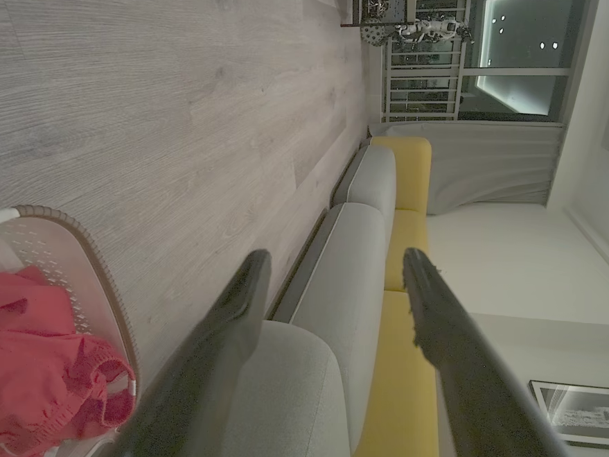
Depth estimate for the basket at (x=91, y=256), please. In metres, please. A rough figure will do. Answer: about 0.37 metres
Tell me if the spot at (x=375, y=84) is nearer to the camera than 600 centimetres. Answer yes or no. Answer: yes
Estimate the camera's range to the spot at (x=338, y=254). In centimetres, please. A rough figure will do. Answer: about 145 centimetres
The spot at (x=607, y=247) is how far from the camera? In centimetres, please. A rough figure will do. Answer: about 288 centimetres
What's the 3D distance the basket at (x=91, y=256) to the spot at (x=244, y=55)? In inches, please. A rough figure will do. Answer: about 30 inches
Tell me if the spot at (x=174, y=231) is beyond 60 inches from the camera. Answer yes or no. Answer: no
